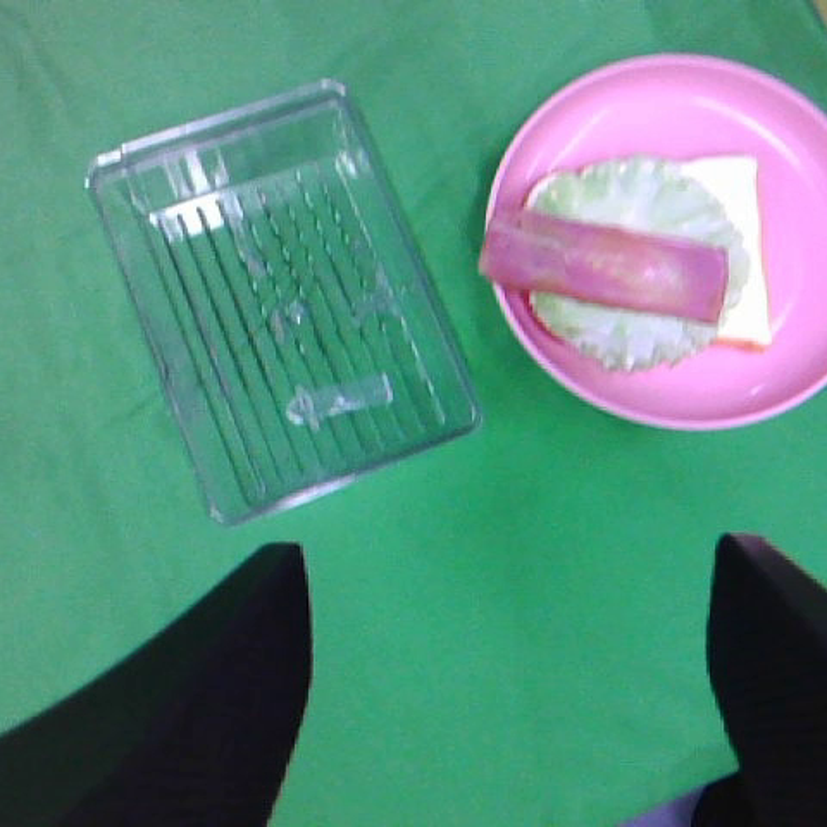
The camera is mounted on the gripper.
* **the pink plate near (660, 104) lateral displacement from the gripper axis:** right by 0.091 m
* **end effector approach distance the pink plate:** 0.396 m
